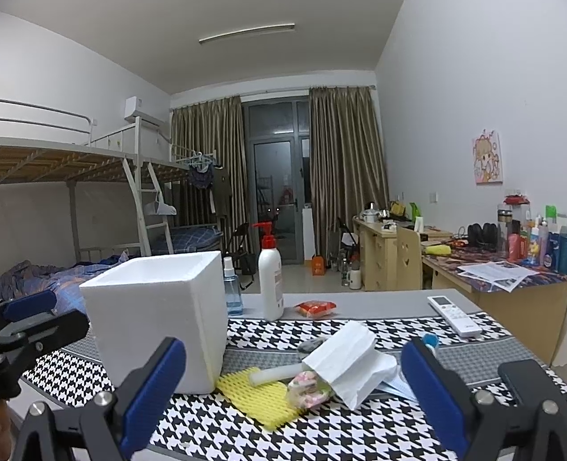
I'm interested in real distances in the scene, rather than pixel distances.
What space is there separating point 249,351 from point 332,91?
420.4cm

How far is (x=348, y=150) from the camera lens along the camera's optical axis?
3.842 meters

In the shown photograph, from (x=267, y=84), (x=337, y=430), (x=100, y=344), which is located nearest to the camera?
(x=337, y=430)

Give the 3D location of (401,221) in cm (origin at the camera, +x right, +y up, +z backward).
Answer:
(125.7, 12.1, -274.2)

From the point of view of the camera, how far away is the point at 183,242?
136.06 inches

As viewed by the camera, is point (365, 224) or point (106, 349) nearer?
point (106, 349)

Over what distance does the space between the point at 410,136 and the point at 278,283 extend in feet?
9.045

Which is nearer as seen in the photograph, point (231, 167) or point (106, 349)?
point (106, 349)

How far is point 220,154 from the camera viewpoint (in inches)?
161.23

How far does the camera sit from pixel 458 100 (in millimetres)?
1464

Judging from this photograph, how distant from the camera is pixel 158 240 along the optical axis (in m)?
3.420

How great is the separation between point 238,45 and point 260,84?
3.341 ft

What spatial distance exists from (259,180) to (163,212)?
2246 millimetres

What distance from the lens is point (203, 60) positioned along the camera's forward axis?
327.5 centimetres

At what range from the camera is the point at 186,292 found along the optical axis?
11.21 inches

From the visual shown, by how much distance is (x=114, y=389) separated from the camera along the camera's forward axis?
0.972ft

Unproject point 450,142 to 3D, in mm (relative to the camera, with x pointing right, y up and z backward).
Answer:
(1241, 707, -1708)

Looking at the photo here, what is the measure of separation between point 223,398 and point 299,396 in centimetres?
10.7

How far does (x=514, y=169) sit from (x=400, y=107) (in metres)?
2.130

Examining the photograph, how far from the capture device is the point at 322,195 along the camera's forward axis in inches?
155.51

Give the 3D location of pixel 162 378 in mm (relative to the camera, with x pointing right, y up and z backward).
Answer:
(-45, -53, -83)

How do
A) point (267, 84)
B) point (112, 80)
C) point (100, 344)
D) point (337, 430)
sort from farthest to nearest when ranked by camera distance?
point (267, 84) → point (112, 80) → point (100, 344) → point (337, 430)
